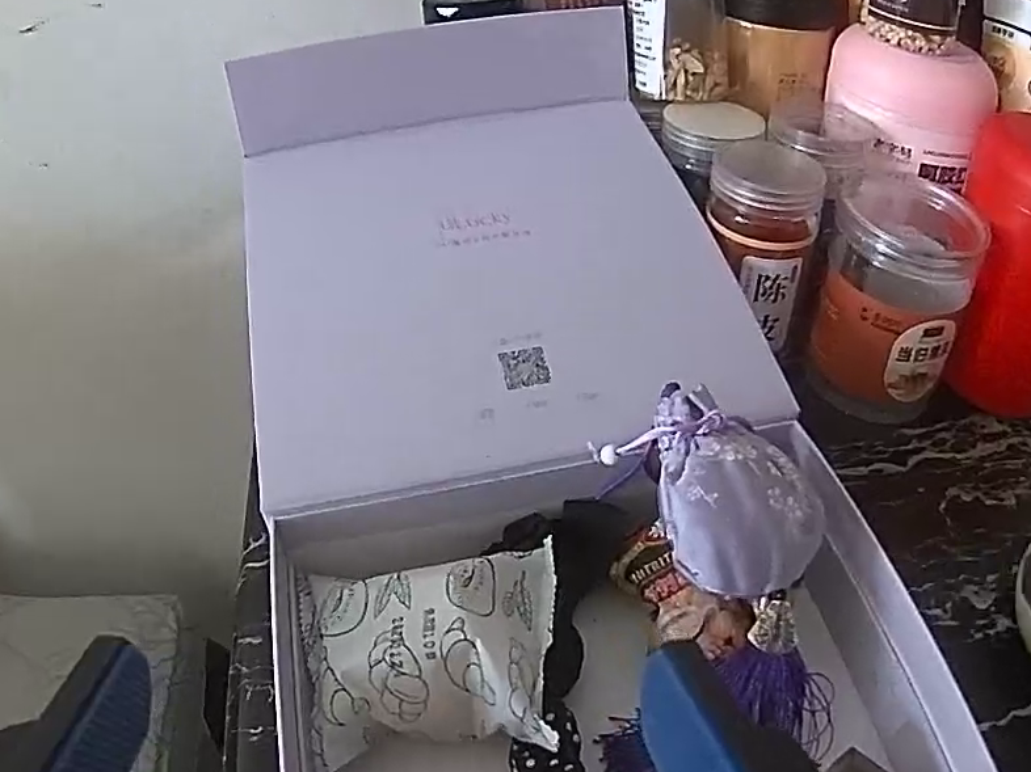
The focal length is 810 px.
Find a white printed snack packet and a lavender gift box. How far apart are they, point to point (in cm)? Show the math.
White printed snack packet: pixel (434, 650), depth ≈ 26.0 cm
Lavender gift box: pixel (485, 271), depth ≈ 36.5 cm
Difference across the image ≈ 14.8 cm
Depth difference = 36.5 − 26.0 = 10.5 cm
Straight-line distance = √(difference across the image² + depth difference²) = √(14.8² + 10.5²) = 18.1 cm
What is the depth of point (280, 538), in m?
0.312
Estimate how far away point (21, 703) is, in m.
0.628
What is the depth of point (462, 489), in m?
0.310
